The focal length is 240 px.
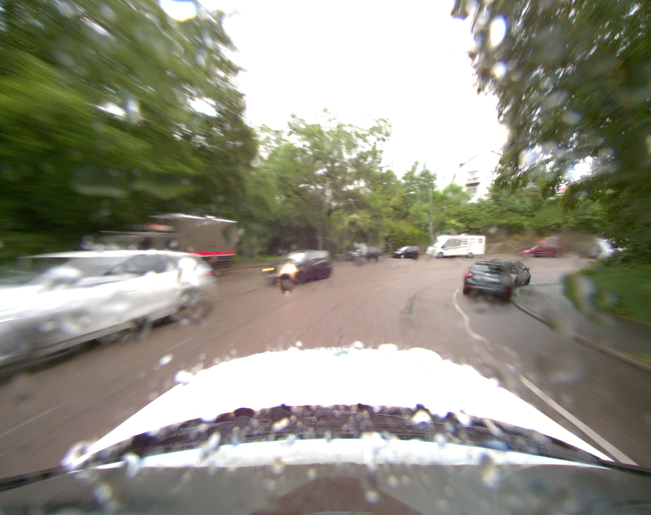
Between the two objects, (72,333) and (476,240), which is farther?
(476,240)

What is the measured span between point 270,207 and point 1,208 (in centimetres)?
2252

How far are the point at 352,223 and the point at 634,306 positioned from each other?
27681mm

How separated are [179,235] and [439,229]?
35.8 m

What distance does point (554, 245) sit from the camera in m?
31.2

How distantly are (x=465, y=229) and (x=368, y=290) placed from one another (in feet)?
104

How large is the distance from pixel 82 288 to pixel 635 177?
11600mm

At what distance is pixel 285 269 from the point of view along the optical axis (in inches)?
432

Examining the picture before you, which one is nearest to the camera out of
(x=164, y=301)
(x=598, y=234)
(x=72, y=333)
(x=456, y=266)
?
(x=72, y=333)

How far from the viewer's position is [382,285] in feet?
37.3

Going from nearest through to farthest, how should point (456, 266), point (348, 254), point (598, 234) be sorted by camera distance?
point (598, 234) → point (456, 266) → point (348, 254)

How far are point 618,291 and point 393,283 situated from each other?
738 centimetres

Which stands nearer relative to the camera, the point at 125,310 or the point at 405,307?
the point at 125,310

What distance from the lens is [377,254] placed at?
2621 cm

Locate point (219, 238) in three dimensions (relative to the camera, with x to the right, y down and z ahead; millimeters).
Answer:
(-5833, -893, 12800)

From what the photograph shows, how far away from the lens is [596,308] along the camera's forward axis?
7.20 m

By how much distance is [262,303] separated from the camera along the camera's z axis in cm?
707

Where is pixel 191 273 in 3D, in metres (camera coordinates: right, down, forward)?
(-3.26, 0.41, 5.75)

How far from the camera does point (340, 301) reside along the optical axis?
763 cm

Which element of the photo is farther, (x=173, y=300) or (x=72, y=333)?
(x=173, y=300)

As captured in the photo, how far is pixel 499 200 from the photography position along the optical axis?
4010 centimetres

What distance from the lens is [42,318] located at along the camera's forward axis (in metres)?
3.19

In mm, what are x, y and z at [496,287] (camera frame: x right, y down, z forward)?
(6330, 1188, 9243)
